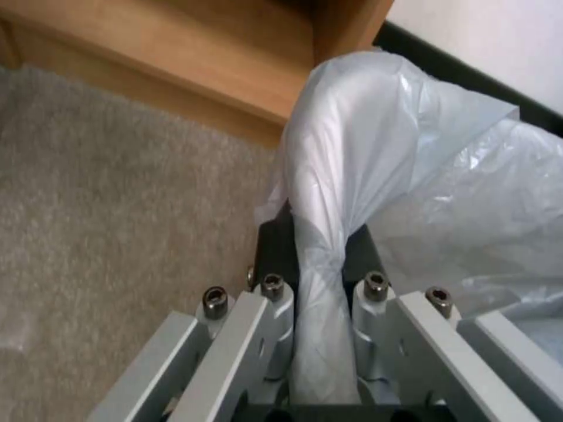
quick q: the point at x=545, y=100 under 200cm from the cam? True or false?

True.

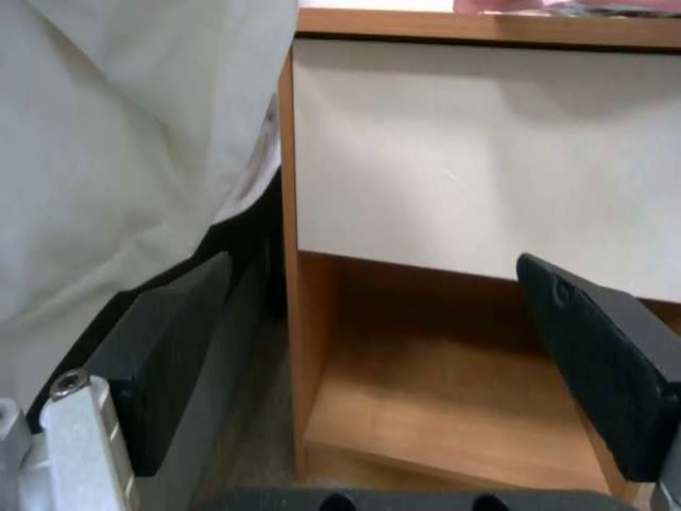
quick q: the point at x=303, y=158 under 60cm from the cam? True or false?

True.

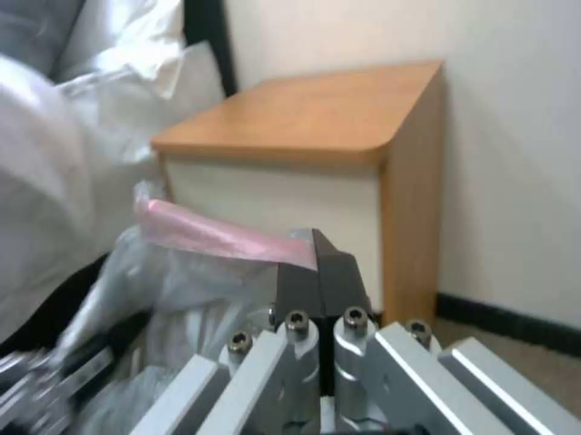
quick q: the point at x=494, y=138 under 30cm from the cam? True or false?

False.

